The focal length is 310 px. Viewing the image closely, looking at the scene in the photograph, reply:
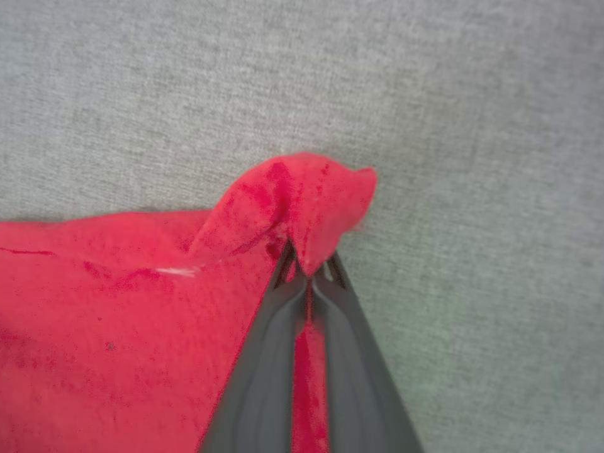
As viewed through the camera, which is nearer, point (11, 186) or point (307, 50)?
point (307, 50)

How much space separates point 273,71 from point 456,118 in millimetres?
61

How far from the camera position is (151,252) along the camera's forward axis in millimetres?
106

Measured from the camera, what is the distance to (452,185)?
0.322 ft

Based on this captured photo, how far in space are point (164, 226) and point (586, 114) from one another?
141 millimetres

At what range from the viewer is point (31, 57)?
11.3 cm

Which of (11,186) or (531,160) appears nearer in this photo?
(531,160)

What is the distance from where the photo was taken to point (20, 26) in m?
0.112

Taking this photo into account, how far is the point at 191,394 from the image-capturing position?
0.116m

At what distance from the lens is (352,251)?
104 mm

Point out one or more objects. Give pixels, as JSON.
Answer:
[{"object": "garment", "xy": [304, 195]}]

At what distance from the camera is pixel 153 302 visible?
0.115 meters

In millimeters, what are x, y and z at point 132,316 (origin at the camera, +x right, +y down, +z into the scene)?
(-65, 35, 117)

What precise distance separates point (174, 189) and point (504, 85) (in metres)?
0.114

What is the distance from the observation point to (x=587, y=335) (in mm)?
100

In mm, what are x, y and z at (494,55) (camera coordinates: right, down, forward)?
(60, -53, 92)

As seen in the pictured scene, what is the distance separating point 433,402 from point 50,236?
0.507ft
